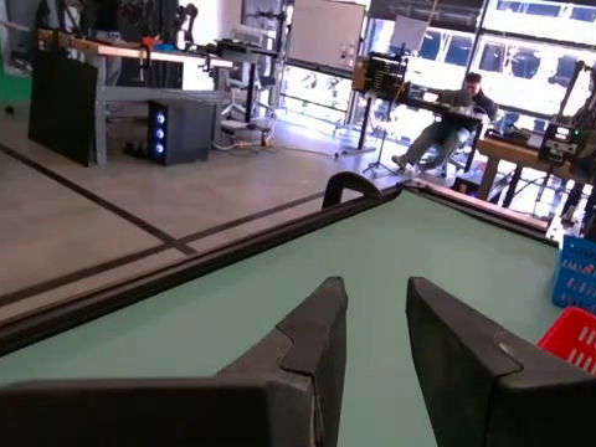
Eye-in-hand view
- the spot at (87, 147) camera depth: 304 cm
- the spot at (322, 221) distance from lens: 61 cm
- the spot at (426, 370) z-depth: 9 cm
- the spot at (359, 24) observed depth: 355 cm
